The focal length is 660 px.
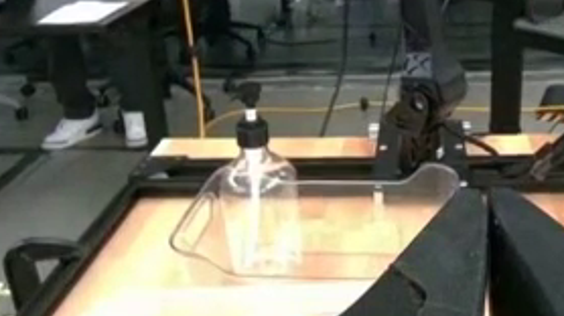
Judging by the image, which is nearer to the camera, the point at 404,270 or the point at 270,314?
the point at 404,270

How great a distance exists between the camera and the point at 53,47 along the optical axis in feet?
9.168

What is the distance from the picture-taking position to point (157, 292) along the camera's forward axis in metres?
0.716

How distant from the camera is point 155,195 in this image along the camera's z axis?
35.52 inches

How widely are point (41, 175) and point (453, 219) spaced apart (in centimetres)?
278.5

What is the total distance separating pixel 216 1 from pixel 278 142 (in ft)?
8.560

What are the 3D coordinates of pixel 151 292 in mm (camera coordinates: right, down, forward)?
(-126, 134, 717)

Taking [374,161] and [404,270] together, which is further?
[374,161]

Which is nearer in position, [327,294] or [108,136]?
[327,294]

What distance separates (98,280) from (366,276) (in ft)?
0.910

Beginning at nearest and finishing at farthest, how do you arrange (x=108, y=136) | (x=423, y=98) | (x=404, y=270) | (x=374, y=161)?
(x=404, y=270) < (x=423, y=98) < (x=374, y=161) < (x=108, y=136)

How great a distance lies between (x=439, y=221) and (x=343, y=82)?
10.726 feet

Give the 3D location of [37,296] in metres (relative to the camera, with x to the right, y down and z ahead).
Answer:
(-0.229, 0.132, 0.712)

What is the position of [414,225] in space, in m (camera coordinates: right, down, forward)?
(0.158, 0.081, 0.774)

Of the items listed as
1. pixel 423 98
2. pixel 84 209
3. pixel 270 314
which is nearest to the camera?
pixel 270 314

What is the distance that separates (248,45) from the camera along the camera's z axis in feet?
11.624

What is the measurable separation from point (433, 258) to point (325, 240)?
69.9 cm

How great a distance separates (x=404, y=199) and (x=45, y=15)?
152.2 cm

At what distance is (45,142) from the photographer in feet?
9.584

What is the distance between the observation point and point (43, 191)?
259.8 cm

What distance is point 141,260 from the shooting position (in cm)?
77.1

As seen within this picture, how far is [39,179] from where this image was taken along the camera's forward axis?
2688 mm

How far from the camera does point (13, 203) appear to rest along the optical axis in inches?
100.04
